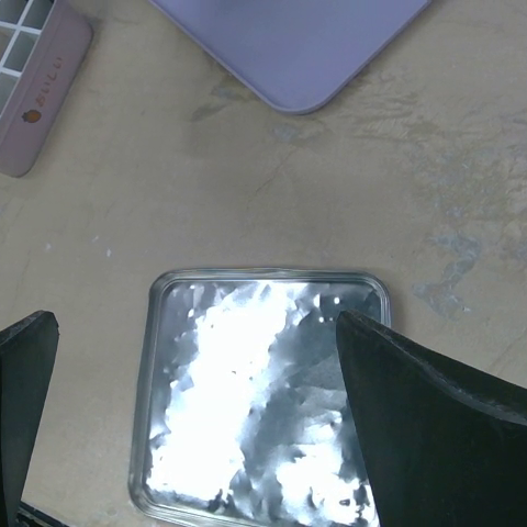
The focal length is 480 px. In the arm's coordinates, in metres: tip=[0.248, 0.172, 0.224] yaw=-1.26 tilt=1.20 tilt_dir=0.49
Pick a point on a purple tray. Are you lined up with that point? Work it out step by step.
Purple tray: at (293, 46)
Spot straight below the gripper: (323, 363)
Gap right in the picture ≈ -0.004 m
Gap up in the picture ≈ 0.261 m
Picture right, in the arm's axes = (cos(yaw), sin(yaw)) = (cos(-1.26), sin(-1.26)) = (0.306, -0.952)
Picture up, in the arm's axes = (-sin(yaw), cos(yaw)) = (0.952, 0.306)
Move = gap right · picture right + gap up · picture up = -0.004 · (0.306, -0.952) + 0.261 · (0.952, 0.306) = (0.247, 0.084) m
Goal = tip + move = (0.248, 0.172) + (0.247, 0.084) = (0.495, 0.256) m
Distance to move = √(0.247² + 0.084²) = 0.261 m
Lined up (within 0.02 m)? 0.261 ≥ 0.02, so no
